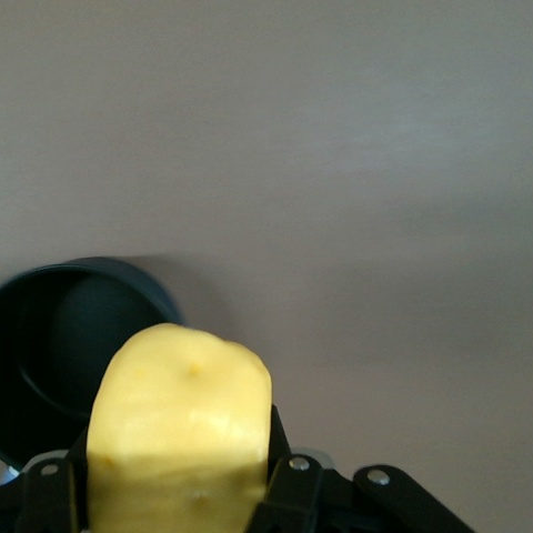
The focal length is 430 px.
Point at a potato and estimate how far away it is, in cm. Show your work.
Position in the image: (179, 434)
Opposite edges: (88, 428), (269, 428)
Span in pixels = 269 − 88 = 181 px
Actual span ≈ 5.2 cm
Distance from the camera = focal length × actual span ÷ span in pixels = 430 × 5.2 ÷ 181 = 12.4 cm
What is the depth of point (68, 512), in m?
0.089
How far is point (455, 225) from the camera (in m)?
0.384
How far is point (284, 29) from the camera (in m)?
0.355
